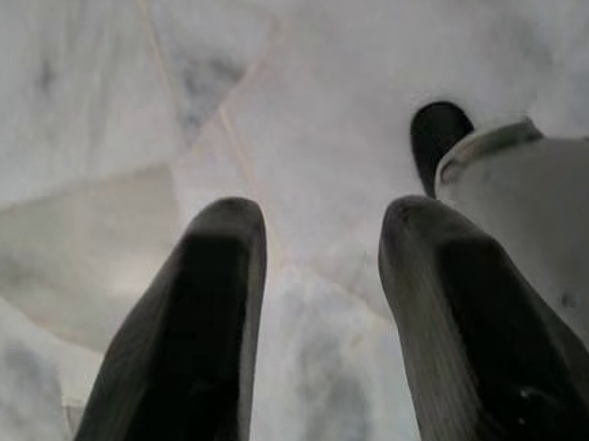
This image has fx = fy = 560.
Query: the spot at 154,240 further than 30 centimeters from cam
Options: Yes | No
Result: Yes
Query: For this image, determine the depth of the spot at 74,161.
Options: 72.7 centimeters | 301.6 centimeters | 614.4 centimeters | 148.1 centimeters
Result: 72.7 centimeters
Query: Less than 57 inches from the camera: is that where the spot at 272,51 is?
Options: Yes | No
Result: Yes
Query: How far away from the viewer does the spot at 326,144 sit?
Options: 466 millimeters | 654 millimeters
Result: 654 millimeters
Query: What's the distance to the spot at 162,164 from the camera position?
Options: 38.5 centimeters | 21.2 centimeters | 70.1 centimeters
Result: 70.1 centimeters
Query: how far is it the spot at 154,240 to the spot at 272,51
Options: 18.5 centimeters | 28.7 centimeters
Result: 28.7 centimeters
